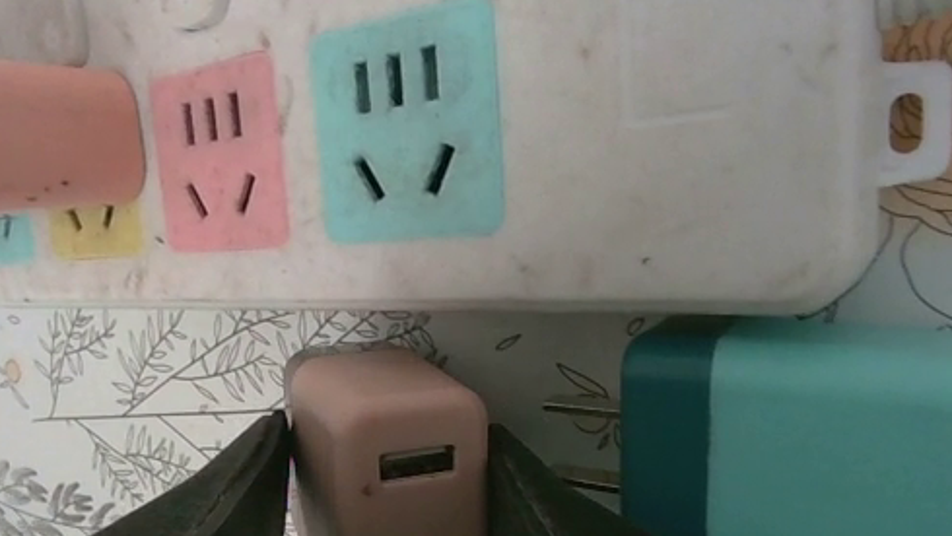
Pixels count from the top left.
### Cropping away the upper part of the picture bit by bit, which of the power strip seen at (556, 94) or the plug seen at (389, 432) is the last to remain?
the plug

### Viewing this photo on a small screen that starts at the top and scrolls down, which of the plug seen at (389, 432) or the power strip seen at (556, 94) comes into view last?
the plug

